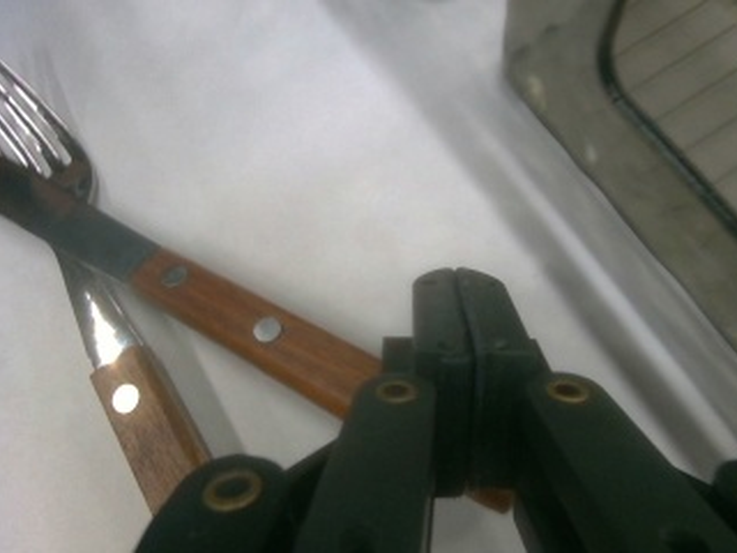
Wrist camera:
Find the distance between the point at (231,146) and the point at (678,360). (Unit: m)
Approximately 0.125 m
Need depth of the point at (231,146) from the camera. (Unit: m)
Approximately 0.142 m
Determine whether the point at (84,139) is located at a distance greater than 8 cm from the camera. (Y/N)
Y
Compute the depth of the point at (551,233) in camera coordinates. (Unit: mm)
Approximately 118 mm
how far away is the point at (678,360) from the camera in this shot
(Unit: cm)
Approximately 10.4 cm
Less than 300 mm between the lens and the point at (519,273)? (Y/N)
Y
